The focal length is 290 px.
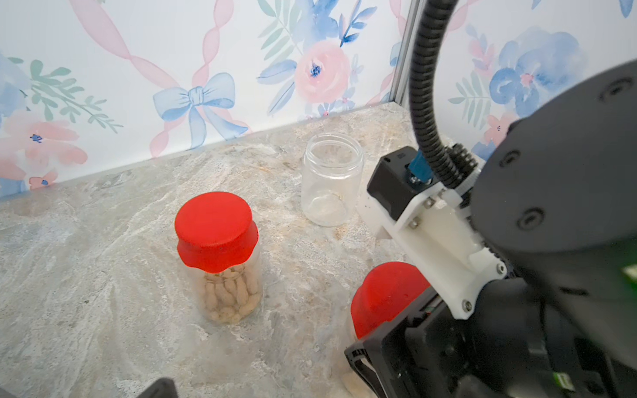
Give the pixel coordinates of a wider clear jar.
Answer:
(332, 178)

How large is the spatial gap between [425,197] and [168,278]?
0.32 m

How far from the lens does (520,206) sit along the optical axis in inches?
3.17

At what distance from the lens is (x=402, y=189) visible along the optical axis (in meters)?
0.16

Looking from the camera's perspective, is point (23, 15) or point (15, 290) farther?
point (23, 15)

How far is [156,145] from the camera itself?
1.772 ft

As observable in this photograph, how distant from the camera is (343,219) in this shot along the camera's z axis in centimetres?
43.1

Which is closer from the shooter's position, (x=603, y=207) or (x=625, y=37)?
(x=603, y=207)

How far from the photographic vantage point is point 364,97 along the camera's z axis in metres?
0.75

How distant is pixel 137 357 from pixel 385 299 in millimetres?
255

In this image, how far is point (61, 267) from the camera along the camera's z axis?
0.35 metres

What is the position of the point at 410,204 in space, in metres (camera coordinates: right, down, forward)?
(0.049, 0.003, 0.156)

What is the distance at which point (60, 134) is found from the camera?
0.46 metres

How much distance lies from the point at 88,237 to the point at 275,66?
1.359ft

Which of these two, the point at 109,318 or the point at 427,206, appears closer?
the point at 427,206

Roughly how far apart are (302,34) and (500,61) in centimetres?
38.2

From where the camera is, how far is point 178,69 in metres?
0.50

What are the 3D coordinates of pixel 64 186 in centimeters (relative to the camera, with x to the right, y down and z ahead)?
(-39.2, -1.7, 45.4)
